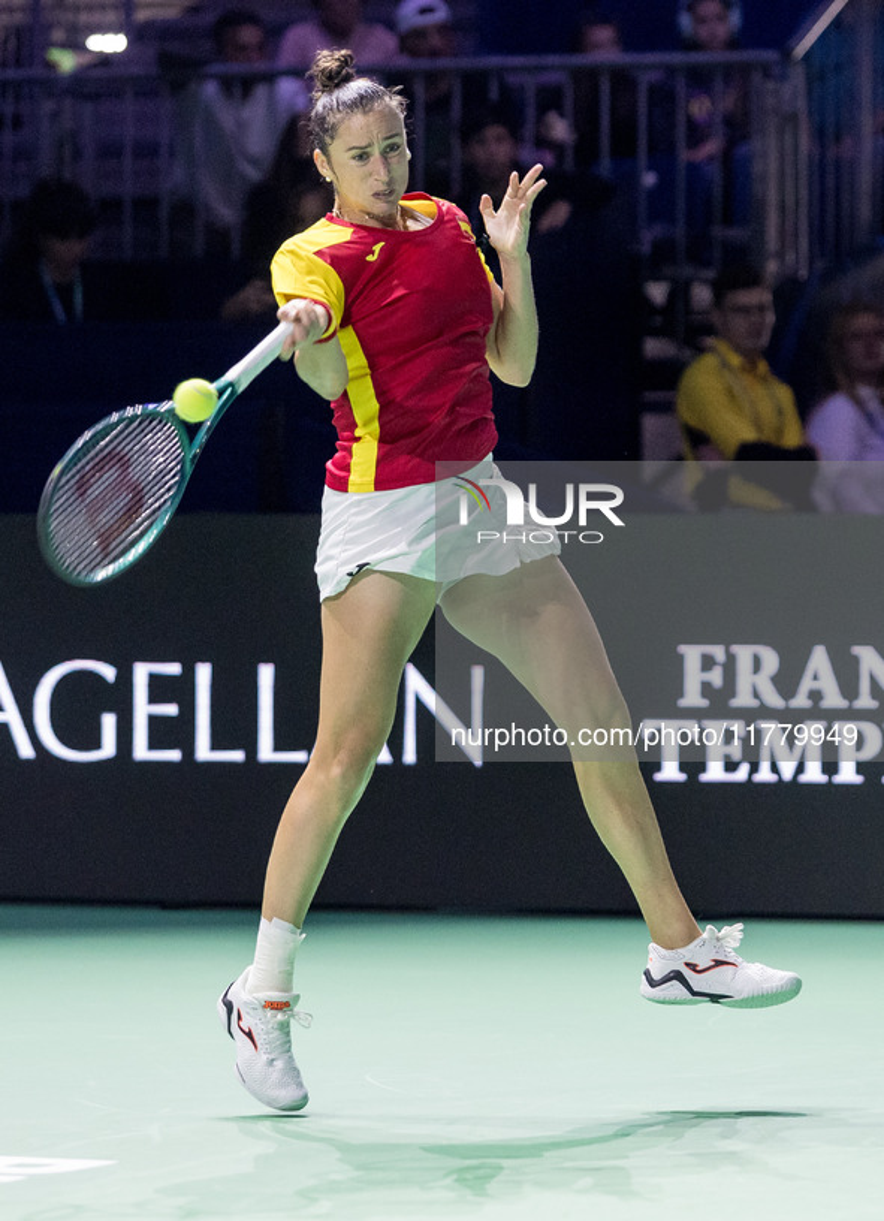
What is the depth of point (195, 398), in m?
5.977
